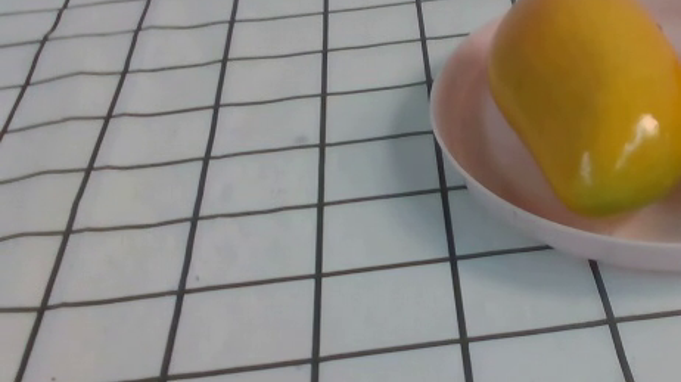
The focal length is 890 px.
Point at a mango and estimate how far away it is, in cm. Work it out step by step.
Pixel: (587, 80)
Edge pixels: (523, 140), (668, 44)
Size in the image = sqrt((668 - 523)^2 + (140 - 44)^2) = 174 px
True size ≈ 6.0 cm
Distance = focal length * true size / size in the image = 890 * 6.0 / 174 = 30.7 cm
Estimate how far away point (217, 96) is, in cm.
40.9
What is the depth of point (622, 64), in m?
0.300
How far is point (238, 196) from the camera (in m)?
0.352
